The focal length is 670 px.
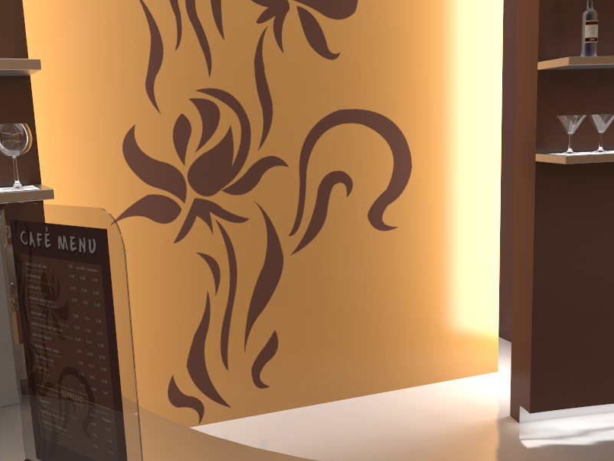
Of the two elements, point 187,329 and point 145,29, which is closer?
point 145,29

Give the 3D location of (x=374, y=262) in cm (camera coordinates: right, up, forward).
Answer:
(38, -18, 385)

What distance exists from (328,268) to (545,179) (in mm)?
1238

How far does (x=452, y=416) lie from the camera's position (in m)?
3.64

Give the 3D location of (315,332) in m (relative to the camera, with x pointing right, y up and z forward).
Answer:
(0.05, -0.57, 3.78)

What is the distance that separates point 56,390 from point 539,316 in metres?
2.87

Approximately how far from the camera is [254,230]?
11.8 feet

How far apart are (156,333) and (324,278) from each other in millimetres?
953

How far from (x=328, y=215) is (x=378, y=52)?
926 millimetres

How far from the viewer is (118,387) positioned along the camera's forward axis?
0.81 metres

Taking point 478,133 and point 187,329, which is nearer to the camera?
point 187,329

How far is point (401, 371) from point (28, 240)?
337 cm

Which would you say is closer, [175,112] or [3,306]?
[3,306]

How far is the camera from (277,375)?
3.74 meters

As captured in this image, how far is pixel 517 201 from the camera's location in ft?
11.1

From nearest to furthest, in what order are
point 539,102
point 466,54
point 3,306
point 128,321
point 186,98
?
point 128,321 < point 3,306 < point 539,102 < point 186,98 < point 466,54

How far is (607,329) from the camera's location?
3.42 m

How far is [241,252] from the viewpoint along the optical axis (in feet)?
11.7

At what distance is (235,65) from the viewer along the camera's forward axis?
3.43m

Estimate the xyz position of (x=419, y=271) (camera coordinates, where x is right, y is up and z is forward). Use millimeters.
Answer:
(658, -239, 3955)

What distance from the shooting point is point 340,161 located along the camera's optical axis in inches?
145

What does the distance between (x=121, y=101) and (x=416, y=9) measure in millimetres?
1665

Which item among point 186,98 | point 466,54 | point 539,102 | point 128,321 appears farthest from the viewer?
point 466,54
